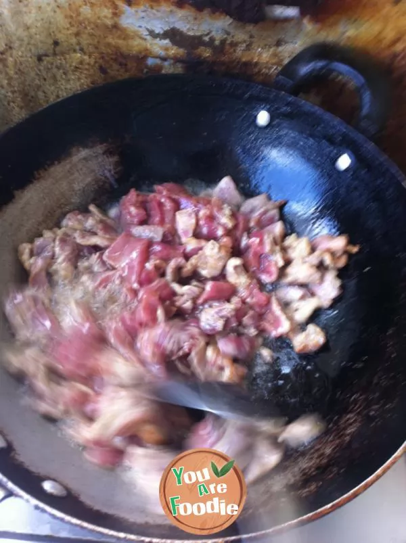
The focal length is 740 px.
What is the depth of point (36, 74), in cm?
63.3
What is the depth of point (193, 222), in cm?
57.6
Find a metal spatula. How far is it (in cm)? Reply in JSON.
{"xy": [215, 399], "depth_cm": 51.5}
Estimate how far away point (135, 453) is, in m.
0.483
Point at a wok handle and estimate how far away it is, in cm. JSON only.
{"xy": [346, 67], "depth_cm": 56.1}
